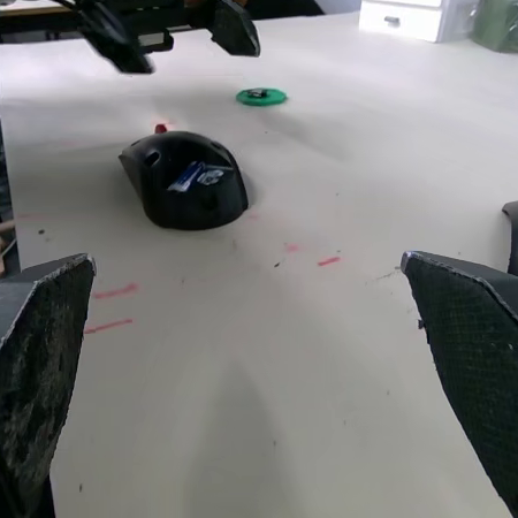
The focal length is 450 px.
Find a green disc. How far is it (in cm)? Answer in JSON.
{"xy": [263, 97], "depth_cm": 45.4}
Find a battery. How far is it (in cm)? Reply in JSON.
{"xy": [188, 181], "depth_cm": 24.8}
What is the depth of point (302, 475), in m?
0.139
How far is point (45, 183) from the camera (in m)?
0.320
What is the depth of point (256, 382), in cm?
17.0
